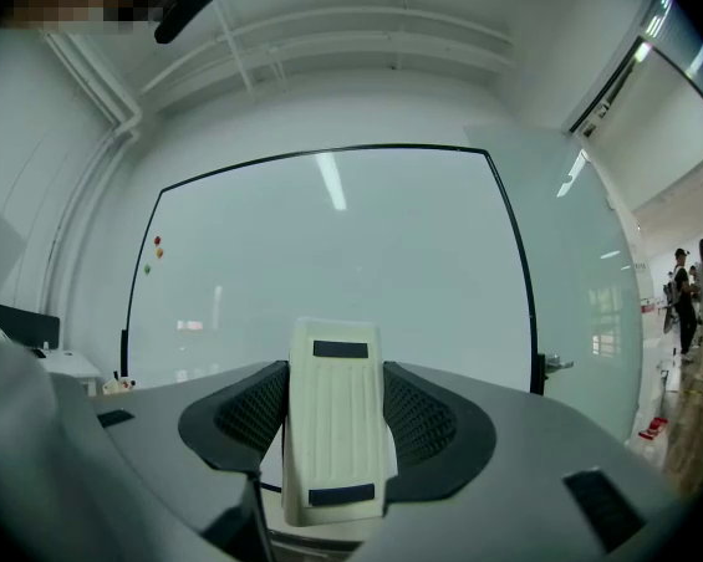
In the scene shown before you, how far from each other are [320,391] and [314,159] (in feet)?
1.77

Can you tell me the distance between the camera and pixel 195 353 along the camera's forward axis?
1.168 ft

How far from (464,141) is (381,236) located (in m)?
1.15

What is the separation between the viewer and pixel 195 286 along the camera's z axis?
0.39 metres

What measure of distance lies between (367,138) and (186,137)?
1.68 m

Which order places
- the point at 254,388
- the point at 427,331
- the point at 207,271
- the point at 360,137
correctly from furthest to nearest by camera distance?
the point at 360,137
the point at 207,271
the point at 427,331
the point at 254,388

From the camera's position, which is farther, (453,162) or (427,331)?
(453,162)

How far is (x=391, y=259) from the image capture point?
1.252ft

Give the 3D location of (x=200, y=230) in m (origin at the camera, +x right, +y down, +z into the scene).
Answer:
(-0.428, -0.140, 0.432)

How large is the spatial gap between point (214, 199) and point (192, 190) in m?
0.15

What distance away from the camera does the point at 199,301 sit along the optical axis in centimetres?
38.4

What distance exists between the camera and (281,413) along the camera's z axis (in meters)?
0.09

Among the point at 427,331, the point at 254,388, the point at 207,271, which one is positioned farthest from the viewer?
the point at 207,271

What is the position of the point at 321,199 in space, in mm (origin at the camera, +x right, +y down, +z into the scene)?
(-71, -196, 423)

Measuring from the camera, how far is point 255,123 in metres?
1.03

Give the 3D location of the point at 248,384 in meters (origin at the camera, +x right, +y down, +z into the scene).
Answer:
(-0.039, 0.041, 0.062)

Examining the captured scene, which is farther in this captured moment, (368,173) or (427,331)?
(368,173)

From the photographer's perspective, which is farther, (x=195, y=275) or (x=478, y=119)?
(x=478, y=119)

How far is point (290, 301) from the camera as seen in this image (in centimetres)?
37.2

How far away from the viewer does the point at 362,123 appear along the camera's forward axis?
0.98m

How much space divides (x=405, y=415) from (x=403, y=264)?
33.0 centimetres

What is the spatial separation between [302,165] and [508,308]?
611mm

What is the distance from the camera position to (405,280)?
14.57 inches
